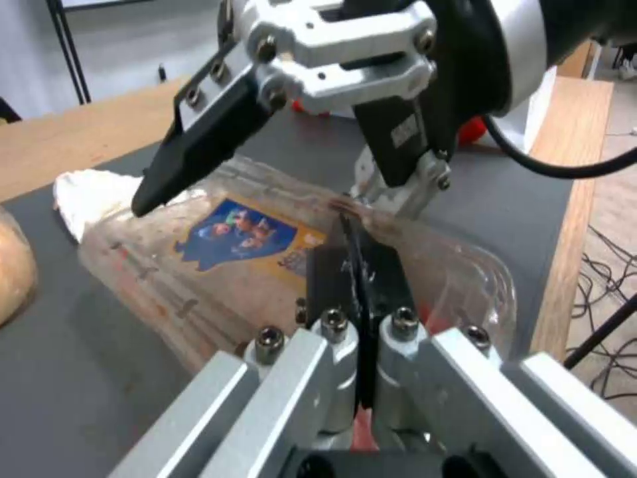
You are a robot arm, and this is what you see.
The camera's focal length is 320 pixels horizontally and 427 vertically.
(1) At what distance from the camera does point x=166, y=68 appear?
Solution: About 2730 millimetres.
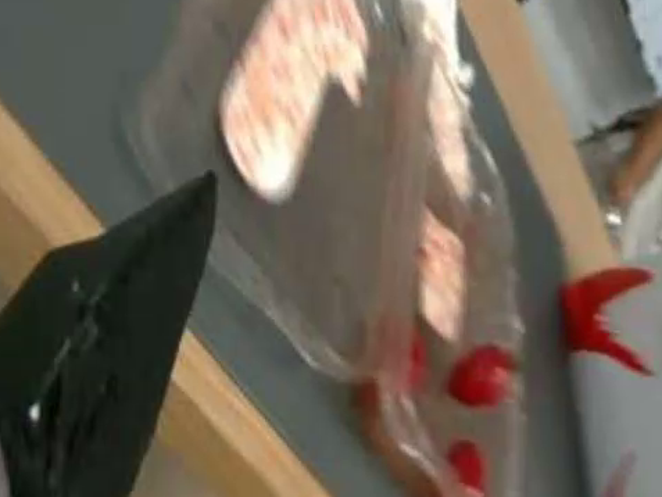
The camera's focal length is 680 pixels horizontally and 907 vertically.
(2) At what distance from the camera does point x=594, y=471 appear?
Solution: About 507 millimetres.
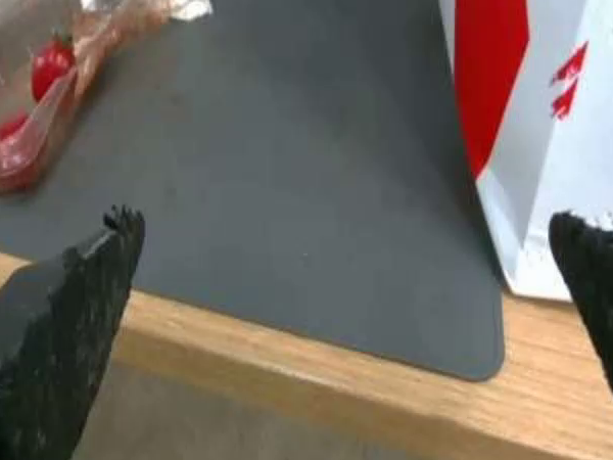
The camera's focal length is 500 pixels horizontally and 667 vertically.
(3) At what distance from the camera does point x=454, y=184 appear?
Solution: About 295 millimetres.
